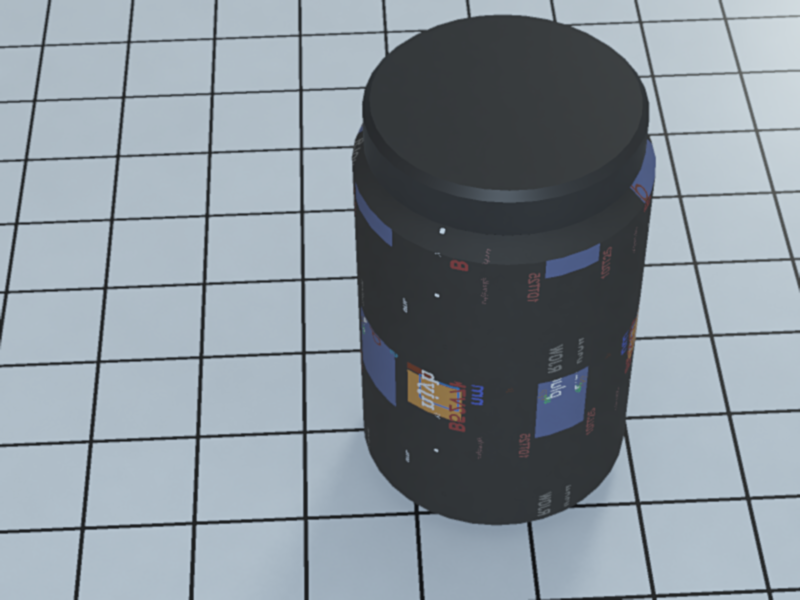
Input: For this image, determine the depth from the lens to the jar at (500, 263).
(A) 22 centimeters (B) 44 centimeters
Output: (B) 44 centimeters
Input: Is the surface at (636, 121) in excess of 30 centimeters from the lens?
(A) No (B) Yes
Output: (B) Yes
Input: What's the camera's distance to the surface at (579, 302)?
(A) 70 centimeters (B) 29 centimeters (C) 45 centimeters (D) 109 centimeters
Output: (C) 45 centimeters
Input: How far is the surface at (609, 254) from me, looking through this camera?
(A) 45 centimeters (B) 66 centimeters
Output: (A) 45 centimeters
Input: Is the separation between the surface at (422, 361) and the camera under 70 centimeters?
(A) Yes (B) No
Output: (A) Yes
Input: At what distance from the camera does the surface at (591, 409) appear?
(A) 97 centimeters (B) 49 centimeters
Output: (B) 49 centimeters
